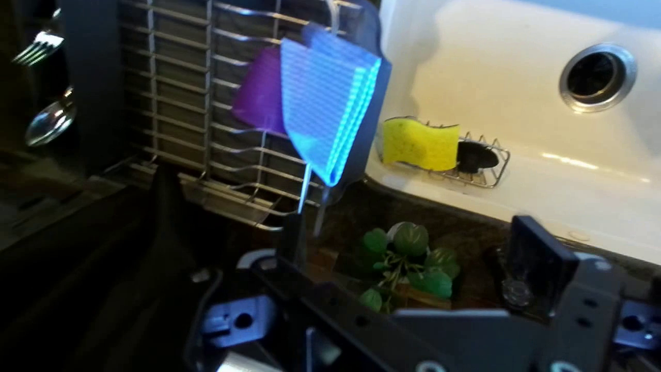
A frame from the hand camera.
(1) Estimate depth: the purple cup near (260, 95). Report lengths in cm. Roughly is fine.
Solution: Roughly 44 cm.
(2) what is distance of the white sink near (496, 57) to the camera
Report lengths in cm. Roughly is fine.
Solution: It's roughly 67 cm from the lens.
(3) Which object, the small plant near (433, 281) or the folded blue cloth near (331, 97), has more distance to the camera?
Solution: That's the small plant.
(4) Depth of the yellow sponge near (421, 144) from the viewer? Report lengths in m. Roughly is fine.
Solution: Its depth is about 0.59 m.
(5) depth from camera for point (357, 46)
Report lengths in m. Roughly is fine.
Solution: That's 0.35 m.
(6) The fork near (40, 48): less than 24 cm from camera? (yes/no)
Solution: no
